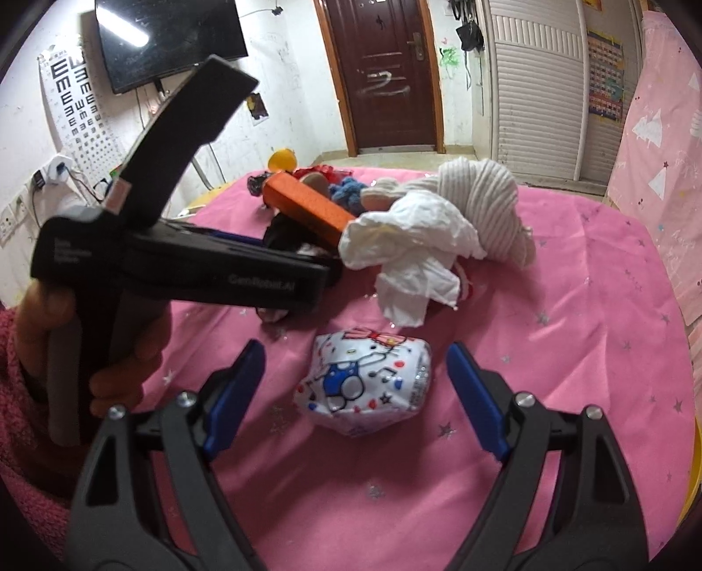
Looking through the camera, the cartoon-printed packet at pixel (363, 382) is about 95 millimetres away.
The distance separating the white paper at pixel (407, 245) and the cartoon-printed packet at pixel (363, 382) is roughly 71 millimetres.
The camera sees the spot at (148, 172) at a depth of 71 millimetres.
The spot at (416, 195) and the spot at (447, 67) sit about 2321 millimetres from each other.
